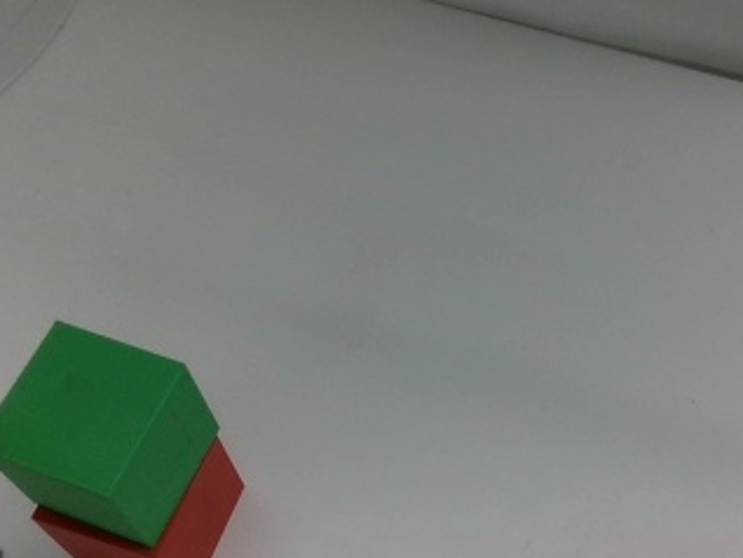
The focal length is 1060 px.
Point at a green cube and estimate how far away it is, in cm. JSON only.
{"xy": [104, 427], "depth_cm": 33.5}
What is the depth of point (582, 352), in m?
0.46
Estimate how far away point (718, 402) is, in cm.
44.4
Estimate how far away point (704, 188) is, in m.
0.50
